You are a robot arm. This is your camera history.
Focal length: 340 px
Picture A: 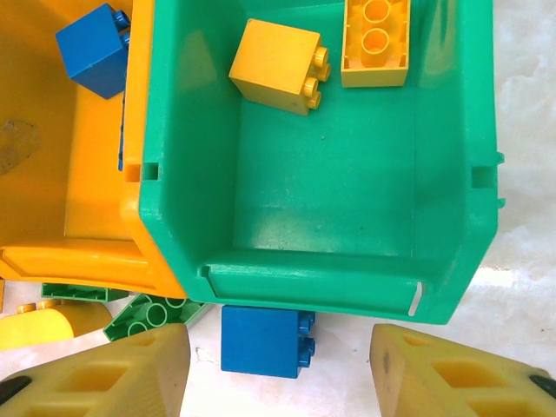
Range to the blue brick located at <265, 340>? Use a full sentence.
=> The range from the camera to the blue brick located at <265, 340> is 16.3 cm.
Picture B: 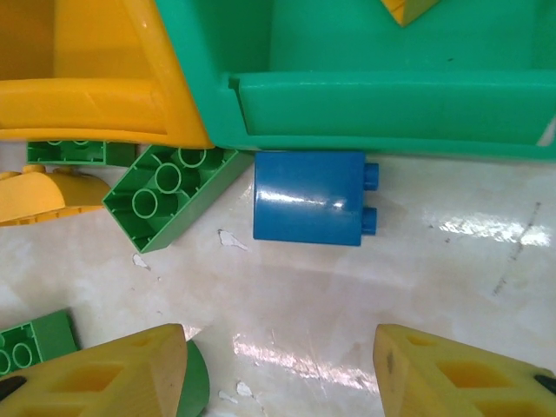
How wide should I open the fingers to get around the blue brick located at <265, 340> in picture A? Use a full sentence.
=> The real width of the blue brick located at <265, 340> in picture A is roughly 3.2 cm.
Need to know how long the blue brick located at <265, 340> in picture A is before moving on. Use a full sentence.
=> The actual length of the blue brick located at <265, 340> in picture A is close to 4.8 cm.
